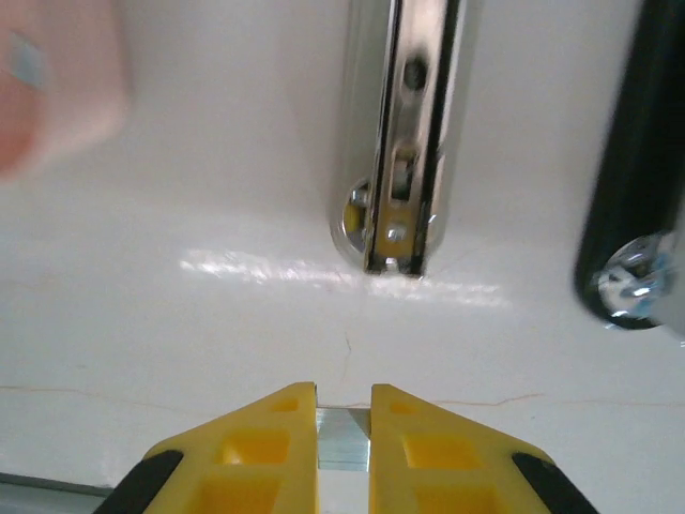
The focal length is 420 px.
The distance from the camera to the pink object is 12.7 centimeters.
